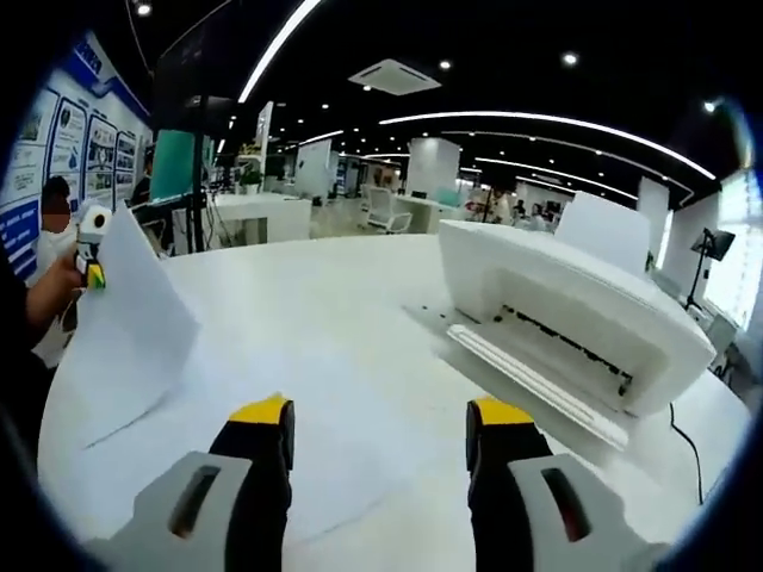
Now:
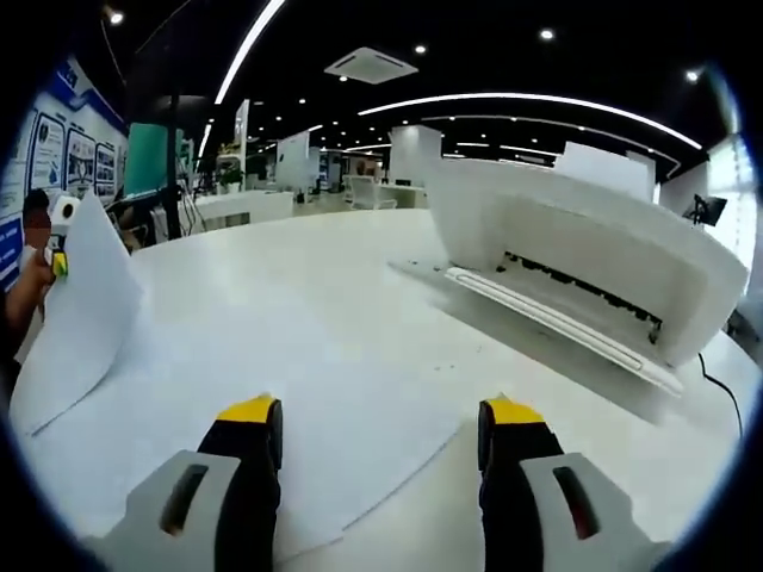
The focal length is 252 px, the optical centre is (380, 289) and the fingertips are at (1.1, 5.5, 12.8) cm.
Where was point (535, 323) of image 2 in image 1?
[517, 384]
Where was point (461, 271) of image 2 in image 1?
[462, 328]
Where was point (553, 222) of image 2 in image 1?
[544, 290]
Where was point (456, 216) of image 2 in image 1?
[462, 272]
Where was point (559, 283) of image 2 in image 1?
[547, 335]
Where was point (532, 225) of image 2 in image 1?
[526, 289]
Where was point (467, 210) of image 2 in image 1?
[472, 270]
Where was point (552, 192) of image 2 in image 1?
[543, 270]
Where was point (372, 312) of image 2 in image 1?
[384, 358]
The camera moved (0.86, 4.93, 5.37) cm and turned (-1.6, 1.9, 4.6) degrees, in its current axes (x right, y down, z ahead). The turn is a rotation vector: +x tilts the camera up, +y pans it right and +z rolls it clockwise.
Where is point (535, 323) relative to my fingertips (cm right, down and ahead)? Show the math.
Match in image 1: (517, 384)
Lens distortion: too large to triangulate
Estimated depth ≈ 21.9 cm
Right of the camera ≈ 15.8 cm
Down from the camera ≈ 3.4 cm
From the fingertips = (right, down, depth) - fingertips = (15.8, 3.4, 21.9) - (1.1, 5.5, 12.8) = (14.7, -2.1, 9.1) cm
Between the fingers? no
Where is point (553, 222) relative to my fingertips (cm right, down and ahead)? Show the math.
Match in image 1: (544, 290)
Lens distortion: too large to triangulate
Estimated depth ≈ 21.2 cm
Right of the camera ≈ 18.3 cm
Down from the camera ≈ -7.1 cm
From the fingertips = (right, down, depth) - fingertips = (18.3, -7.1, 21.2) - (1.1, 5.5, 12.8) = (17.2, -12.6, 8.4) cm
Between the fingers? no
